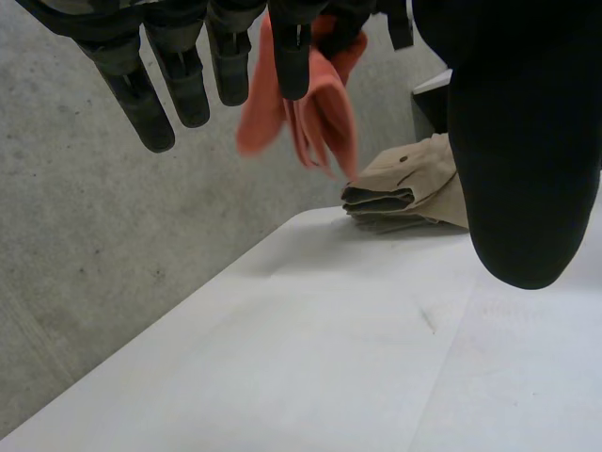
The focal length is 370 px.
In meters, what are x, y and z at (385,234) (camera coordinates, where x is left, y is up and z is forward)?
(-0.151, -0.009, 0.671)

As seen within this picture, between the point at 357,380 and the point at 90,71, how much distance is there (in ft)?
2.170

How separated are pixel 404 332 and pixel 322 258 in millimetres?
284

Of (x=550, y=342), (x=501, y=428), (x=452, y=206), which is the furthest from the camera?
(x=452, y=206)

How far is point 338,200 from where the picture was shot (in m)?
1.186

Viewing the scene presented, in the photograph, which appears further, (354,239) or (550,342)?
(354,239)

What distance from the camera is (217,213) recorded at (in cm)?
82.9

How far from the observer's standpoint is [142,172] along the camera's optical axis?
2.300 ft

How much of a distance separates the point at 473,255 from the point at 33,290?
0.652 metres

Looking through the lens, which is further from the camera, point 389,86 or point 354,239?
point 389,86

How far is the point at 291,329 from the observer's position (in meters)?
0.502

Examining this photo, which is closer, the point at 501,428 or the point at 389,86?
the point at 501,428

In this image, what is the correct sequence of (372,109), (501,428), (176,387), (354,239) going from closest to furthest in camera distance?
(501,428) < (176,387) < (354,239) < (372,109)

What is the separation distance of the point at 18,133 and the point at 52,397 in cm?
41.1

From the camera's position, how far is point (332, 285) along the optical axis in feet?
1.875

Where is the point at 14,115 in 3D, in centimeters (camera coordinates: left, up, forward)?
(43.6, 17.3, 55.5)

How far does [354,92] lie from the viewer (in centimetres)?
130.6

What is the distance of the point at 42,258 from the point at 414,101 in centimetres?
159.4

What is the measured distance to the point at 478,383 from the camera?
0.320 metres

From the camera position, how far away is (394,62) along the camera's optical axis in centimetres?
156.9

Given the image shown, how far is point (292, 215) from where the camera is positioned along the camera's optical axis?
3.328 feet

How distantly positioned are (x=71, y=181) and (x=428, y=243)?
1.938 feet

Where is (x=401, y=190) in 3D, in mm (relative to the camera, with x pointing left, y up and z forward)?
(-166, 64, 618)
